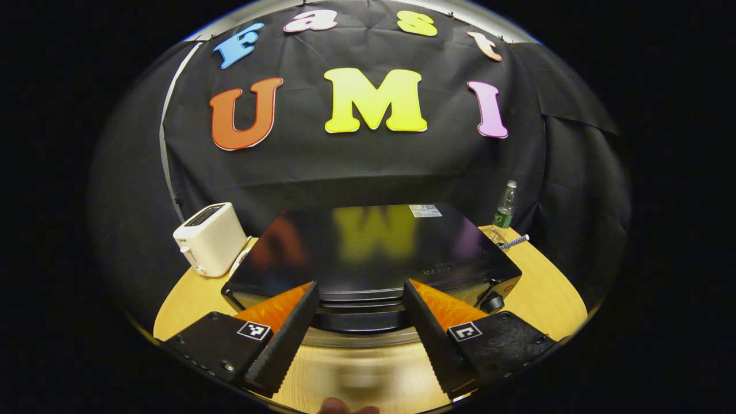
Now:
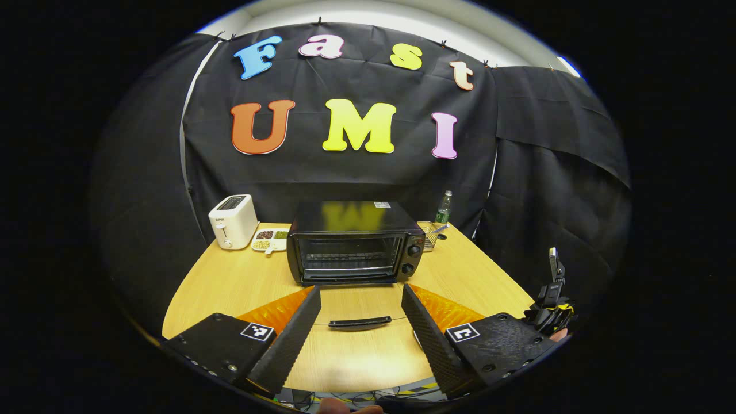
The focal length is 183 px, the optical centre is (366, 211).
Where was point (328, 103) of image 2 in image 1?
[327, 74]
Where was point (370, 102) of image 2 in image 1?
[384, 69]
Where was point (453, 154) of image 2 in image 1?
[503, 132]
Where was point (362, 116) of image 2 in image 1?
[377, 85]
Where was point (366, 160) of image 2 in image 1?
[390, 143]
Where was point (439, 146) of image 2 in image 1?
[486, 122]
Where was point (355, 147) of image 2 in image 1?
[372, 126]
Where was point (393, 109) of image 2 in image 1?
[417, 76]
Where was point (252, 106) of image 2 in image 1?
[232, 92]
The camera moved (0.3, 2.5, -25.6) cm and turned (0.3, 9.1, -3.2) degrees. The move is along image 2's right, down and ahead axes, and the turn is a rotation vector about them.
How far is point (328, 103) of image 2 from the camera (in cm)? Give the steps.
Match in image 1: (327, 74)
Lens distortion: too large to triangulate
Depth ~ 66.2 cm
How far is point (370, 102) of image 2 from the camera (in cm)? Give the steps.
Match in image 1: (384, 69)
Lens distortion: too large to triangulate
Depth ~ 69.5 cm
